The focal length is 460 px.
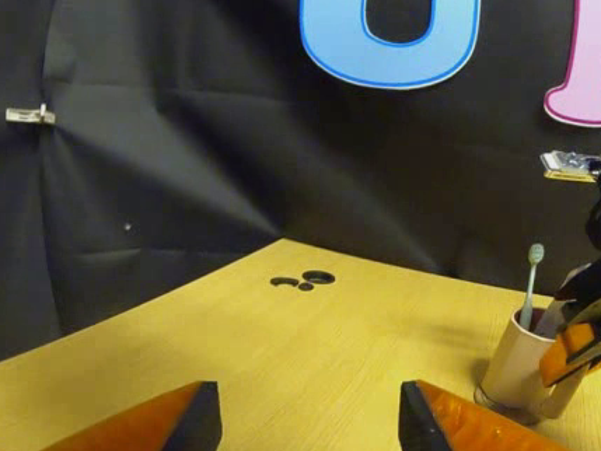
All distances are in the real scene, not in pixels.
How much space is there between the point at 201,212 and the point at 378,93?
16.91 inches

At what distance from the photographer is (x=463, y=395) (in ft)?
1.47

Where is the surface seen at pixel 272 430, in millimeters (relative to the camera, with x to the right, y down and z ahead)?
(-28, 219, 381)

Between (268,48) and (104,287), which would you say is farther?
(104,287)

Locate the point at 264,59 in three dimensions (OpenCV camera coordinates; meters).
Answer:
(-0.064, -0.320, 0.715)

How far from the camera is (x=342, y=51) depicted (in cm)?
65.4

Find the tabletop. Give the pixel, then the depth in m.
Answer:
(292,376), 0.476 m

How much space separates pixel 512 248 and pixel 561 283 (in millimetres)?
124

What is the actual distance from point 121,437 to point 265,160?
28.56 inches

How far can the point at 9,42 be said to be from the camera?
0.59m

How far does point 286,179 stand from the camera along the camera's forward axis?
2.698ft

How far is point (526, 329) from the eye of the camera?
434 millimetres

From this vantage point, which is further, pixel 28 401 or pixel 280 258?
pixel 280 258

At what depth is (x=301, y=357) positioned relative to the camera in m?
0.51

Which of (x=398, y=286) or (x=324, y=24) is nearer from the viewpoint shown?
(x=324, y=24)

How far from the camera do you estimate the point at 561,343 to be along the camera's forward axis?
1.040 feet

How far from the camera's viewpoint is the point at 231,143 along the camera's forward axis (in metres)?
0.80

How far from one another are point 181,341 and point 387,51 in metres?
0.55
